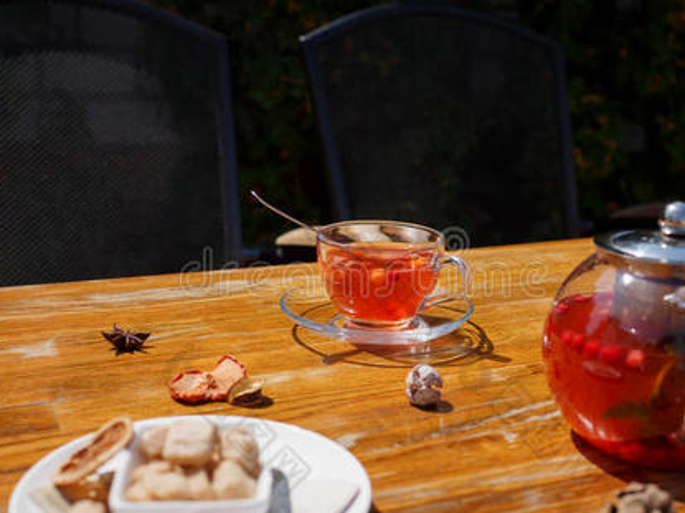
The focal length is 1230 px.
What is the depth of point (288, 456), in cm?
67.0
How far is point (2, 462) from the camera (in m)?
0.684
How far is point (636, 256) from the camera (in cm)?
65.4
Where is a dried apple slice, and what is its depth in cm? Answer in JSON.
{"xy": [93, 459], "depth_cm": 63.2}
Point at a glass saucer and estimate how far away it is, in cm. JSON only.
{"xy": [367, 335], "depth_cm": 87.4}
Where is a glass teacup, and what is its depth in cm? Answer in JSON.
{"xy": [383, 271], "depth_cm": 86.9}
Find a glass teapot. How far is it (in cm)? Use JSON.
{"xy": [667, 343], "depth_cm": 64.8}
